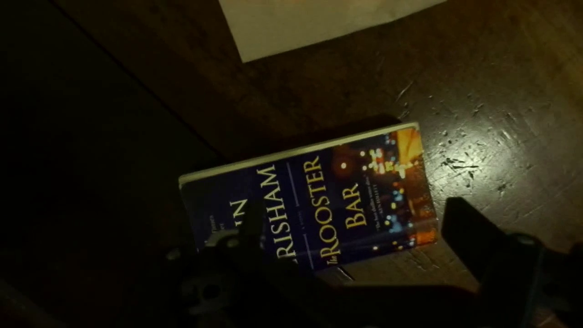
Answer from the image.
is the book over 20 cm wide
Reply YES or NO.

NO

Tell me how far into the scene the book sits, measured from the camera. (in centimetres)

around 26.1 cm

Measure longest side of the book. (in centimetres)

around 18.8 cm

